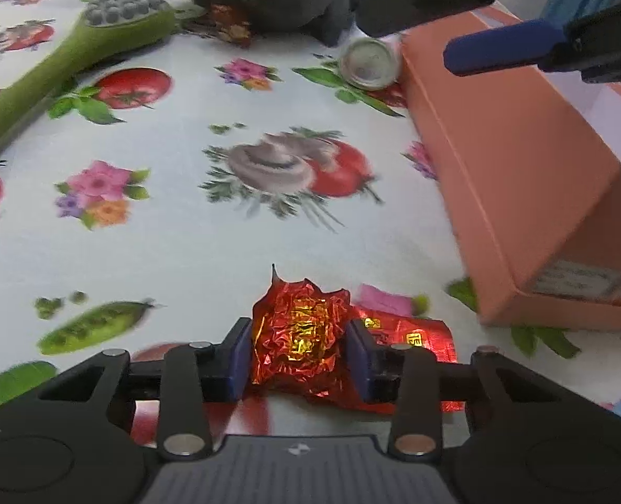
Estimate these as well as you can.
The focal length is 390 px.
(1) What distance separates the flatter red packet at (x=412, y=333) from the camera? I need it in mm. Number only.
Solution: 162
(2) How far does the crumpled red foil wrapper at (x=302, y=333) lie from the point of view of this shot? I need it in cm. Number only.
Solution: 14.6
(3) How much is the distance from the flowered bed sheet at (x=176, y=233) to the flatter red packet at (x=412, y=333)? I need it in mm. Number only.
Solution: 130
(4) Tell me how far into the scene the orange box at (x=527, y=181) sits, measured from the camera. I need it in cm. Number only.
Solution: 18.8
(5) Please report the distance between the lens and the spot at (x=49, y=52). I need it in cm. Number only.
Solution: 28.7
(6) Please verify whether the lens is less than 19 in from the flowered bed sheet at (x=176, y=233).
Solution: yes
